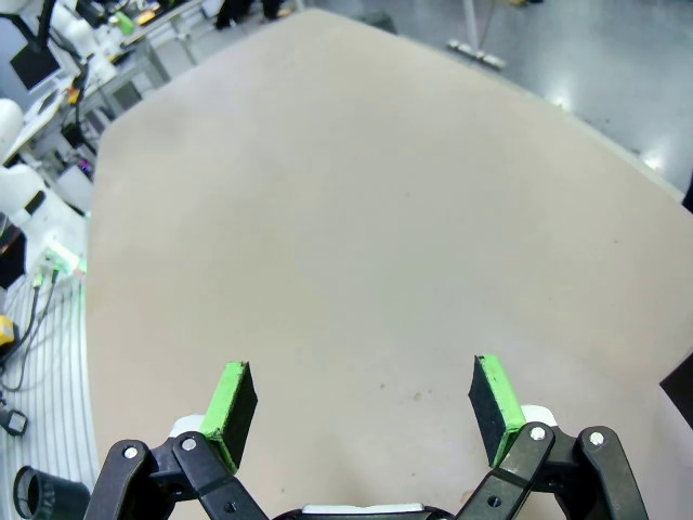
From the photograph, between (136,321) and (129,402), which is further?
(136,321)

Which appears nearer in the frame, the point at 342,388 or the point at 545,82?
the point at 342,388

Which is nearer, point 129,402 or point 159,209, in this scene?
point 129,402

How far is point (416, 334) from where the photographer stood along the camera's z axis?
29.0 centimetres

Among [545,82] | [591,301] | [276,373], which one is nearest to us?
[591,301]

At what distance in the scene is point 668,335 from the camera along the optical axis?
222mm

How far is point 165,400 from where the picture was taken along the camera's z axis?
1.046 ft

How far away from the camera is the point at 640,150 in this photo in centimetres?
138.7

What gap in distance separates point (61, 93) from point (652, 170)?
3250 millimetres

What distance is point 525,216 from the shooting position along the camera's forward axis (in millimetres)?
320

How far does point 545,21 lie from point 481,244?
303.6cm

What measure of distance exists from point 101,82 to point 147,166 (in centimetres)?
165.2

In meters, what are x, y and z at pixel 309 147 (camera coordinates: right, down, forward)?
(-0.046, -0.148, 0.465)

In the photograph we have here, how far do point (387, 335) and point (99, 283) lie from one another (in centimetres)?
38.8

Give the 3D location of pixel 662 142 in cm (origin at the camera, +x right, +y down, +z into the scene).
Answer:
(150.8, -60.7, 138.0)

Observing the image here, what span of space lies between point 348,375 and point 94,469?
468 mm

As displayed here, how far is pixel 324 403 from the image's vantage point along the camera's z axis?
28.0cm

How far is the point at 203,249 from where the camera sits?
416mm

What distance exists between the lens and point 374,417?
0.263 meters

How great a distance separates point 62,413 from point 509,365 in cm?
69.4

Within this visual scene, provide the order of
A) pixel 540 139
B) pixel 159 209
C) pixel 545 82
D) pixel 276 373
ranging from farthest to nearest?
1. pixel 545 82
2. pixel 159 209
3. pixel 540 139
4. pixel 276 373

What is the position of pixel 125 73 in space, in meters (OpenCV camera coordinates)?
(-1.179, -1.044, 1.684)

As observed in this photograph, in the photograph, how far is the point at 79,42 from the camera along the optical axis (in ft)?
4.669
